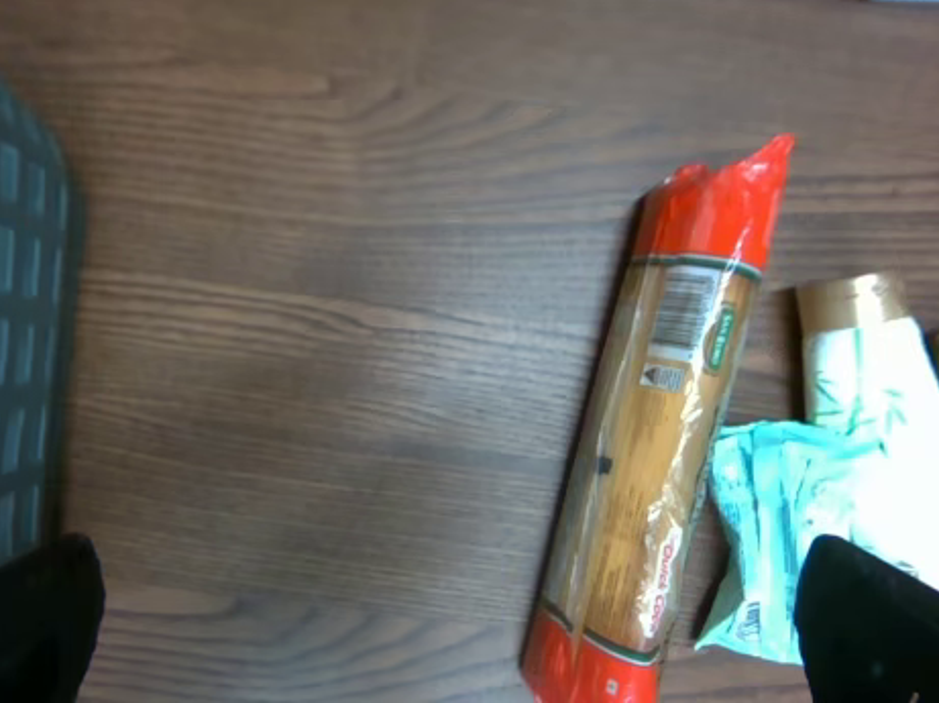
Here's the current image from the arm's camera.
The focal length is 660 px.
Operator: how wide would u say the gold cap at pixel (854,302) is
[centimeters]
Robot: About 2.5cm, judging by the image.
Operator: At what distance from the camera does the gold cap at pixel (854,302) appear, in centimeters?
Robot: I'd say 33.0cm.
